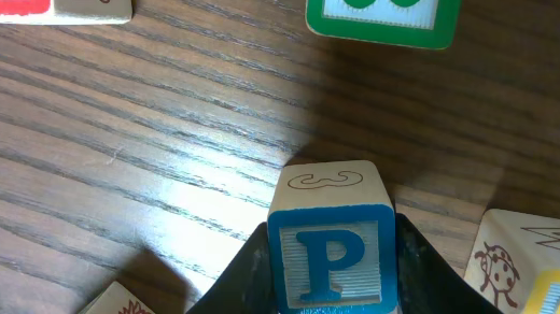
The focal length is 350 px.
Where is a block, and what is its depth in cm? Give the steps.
Location: (332, 216)
Edge pixels: (269, 240), (394, 236)
Size in pixels = sqrt((394 - 269)^2 + (240 - 236)^2) = 125 px
Real size ≈ 2.9 cm
Depth = focal length * real size / size in pixels = 350 * 2.9 / 125 = 8.1 cm
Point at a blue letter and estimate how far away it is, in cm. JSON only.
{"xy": [316, 239], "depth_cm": 8.1}
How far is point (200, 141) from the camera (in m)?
0.108
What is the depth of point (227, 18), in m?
0.099
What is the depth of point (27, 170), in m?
0.111
